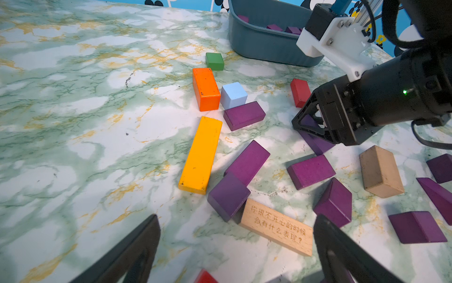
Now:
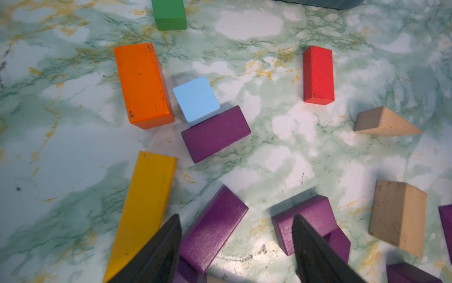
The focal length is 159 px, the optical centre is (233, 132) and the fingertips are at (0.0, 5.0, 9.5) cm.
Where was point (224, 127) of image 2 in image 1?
[249, 109]
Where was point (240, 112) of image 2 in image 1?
[258, 104]
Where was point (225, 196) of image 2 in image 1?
[254, 145]
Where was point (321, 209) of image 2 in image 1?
[321, 159]
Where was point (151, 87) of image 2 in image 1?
[211, 83]
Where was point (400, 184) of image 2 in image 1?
[372, 148]
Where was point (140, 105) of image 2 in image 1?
[206, 90]
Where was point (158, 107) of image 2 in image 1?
[215, 92]
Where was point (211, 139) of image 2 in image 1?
[243, 114]
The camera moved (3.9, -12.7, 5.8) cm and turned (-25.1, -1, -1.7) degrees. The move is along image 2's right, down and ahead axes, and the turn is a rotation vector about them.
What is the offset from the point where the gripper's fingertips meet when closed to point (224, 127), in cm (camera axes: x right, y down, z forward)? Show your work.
Same point in image 1: (249, 109)
Lens distortion: small
Corrected for the turn = (249, 109) rotated by (25.1, 1, 1.7) degrees = (257, 28)
Disparity in y = 28 - 127 = -99 px
Pixels from centre = 28 - 132 = -104 px
Depth = (focal length * move down - pixels from centre * move ahead) / disparity = (159 * (-12.7) - (-104) * 5.8) / (-99) = (-2019.3 - (-603.2)) / (-99) = -1416.1 / (-99) = 14.3 cm
Right of the camera = (x - centre x) * depth / focal length = (224 - 233) * 14.3 / 159 = -0.8 cm
Down from the camera = (y - centre y) * depth / focal length = (127 - 132) * 14.3 / 159 = -0.4 cm
From the fingertips = (right, down, depth) - fingertips = (-0.8, -0.4, 14.3) - (0.0, 5.0, 9.5) = (-0.8, -5.4, 4.8) cm
Between the fingers? no
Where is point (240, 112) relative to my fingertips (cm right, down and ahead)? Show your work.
Same point in image 1: (258, 104)
Lens distortion: small
Corrected for the turn = (258, 104) rotated by (25.1, 1, 1.7) degrees = (268, 21)
Disparity in y = 21 - 112 = -91 px
Pixels from centre = 21 - 132 = -111 px
Depth = (focal length * move down - pixels from centre * move ahead) / disparity = (159 * (-12.7) - (-111) * 5.8) / (-91) = (-2019.3 - (-643.8)) / (-91) = -1375.5 / (-91) = 15.1 cm
Right of the camera = (x - centre x) * depth / focal length = (240 - 233) * 15.1 / 159 = 0.7 cm
Down from the camera = (y - centre y) * depth / focal length = (112 - 132) * 15.1 / 159 = -1.9 cm
From the fingertips = (right, down, depth) - fingertips = (0.7, -1.9, 15.1) - (0.0, 5.0, 9.5) = (0.7, -6.9, 5.6) cm
Between the fingers? no
